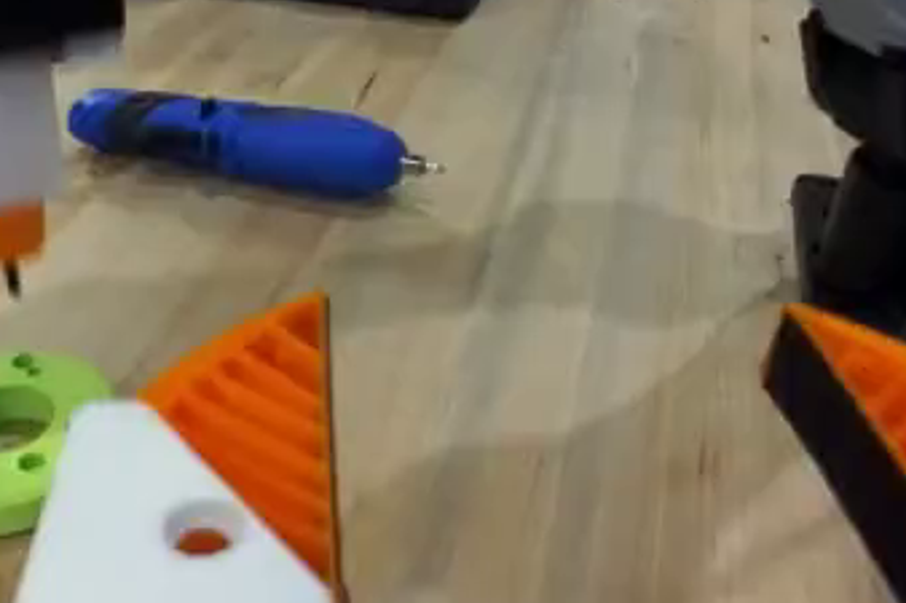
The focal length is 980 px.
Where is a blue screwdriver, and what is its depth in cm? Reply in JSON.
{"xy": [285, 148], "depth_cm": 54.3}
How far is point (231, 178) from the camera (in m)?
0.580
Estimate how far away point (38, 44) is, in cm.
27.7
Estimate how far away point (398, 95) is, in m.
0.678
